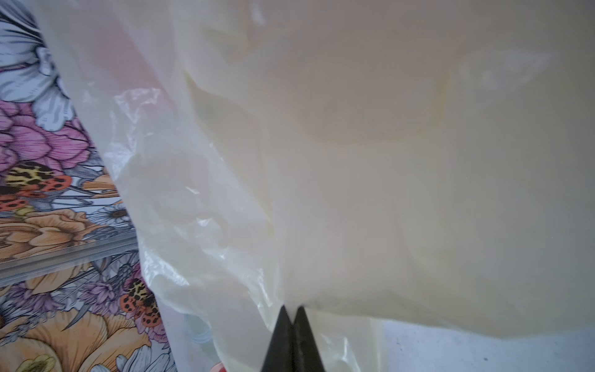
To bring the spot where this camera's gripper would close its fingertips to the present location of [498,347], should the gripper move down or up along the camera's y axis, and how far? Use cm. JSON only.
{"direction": "down", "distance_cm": 5.0}

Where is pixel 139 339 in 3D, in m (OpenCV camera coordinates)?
(-0.454, 0.397, 0.621)

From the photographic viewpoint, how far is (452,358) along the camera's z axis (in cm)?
16.7

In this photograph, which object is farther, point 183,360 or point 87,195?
point 183,360

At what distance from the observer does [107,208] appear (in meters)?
0.494

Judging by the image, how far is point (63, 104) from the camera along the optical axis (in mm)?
244

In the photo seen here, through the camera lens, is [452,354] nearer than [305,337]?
No

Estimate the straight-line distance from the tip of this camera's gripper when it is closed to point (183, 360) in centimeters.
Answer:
65.4

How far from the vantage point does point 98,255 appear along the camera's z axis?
0.631m

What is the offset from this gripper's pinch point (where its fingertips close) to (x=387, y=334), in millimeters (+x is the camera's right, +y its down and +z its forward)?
(92, 72, 104)

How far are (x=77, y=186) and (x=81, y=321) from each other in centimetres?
41.8

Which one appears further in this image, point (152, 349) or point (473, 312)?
point (152, 349)

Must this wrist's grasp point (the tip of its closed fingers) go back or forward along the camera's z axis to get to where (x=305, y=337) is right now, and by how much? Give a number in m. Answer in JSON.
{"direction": "back", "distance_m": 0.022}

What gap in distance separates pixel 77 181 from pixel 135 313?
463mm

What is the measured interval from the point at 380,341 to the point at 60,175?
510 mm

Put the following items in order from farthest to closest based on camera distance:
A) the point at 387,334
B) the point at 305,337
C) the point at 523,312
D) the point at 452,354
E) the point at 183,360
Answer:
the point at 183,360 > the point at 387,334 > the point at 452,354 > the point at 523,312 > the point at 305,337

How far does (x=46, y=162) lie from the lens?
0.305 meters

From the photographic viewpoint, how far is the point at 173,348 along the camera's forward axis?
1.967ft

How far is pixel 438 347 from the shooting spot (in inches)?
6.76

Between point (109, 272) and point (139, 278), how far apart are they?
8.1 centimetres

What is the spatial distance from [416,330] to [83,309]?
31.77 inches

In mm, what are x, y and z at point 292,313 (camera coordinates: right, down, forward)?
(0, 45, 86)

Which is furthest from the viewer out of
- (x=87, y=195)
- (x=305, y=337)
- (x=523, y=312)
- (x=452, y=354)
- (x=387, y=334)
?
(x=87, y=195)

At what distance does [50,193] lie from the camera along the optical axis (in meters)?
0.364

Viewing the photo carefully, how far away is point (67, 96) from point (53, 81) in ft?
0.073

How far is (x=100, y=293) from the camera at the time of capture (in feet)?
1.990

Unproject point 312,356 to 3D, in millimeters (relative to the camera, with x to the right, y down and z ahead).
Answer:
(6, 46, 64)
